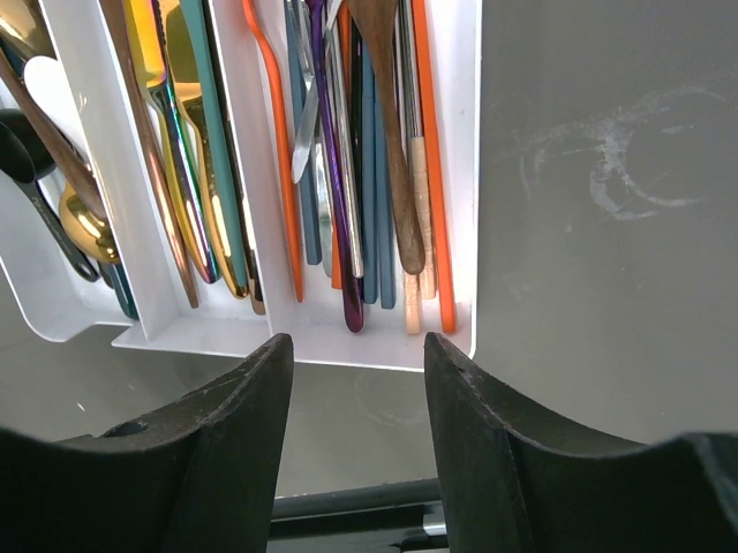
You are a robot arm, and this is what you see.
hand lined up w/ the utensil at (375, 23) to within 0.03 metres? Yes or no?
no
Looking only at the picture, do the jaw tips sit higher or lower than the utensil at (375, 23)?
lower
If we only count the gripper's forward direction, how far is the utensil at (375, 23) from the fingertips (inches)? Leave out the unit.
4.5
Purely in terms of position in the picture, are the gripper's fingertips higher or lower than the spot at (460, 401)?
higher
